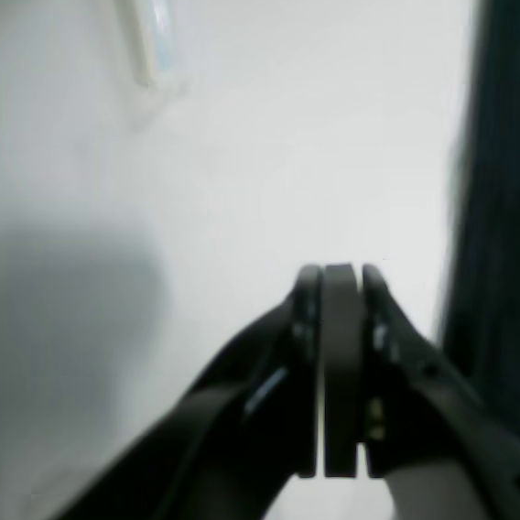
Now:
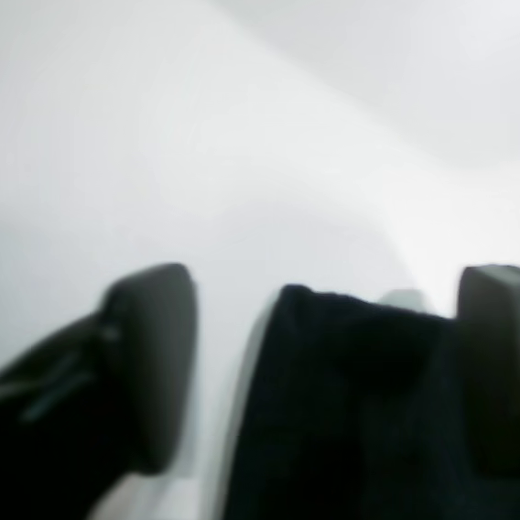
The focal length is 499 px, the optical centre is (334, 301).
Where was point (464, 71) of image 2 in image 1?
out of view
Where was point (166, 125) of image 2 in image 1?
out of view
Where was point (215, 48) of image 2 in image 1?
out of view
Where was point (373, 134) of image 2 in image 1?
out of view
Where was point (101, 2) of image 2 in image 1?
out of view
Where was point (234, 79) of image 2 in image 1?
out of view
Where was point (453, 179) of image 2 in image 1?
out of view
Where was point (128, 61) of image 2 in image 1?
out of view
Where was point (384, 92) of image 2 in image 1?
out of view
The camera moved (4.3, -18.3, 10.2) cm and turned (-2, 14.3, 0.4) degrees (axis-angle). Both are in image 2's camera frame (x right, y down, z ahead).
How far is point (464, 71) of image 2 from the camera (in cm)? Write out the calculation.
Same point in image 1: out of view, so can't triangulate
Estimated depth ≈ 14.9 cm
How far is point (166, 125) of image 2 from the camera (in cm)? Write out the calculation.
Same point in image 1: out of view, so can't triangulate
Estimated depth ≈ 13.2 cm
